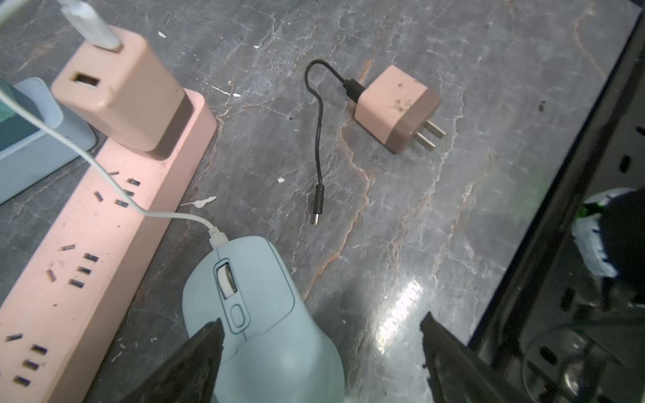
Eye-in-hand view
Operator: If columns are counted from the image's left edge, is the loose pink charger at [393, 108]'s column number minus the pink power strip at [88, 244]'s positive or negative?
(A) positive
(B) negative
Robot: (A)
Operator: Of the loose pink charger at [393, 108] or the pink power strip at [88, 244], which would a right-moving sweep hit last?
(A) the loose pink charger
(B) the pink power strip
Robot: (A)
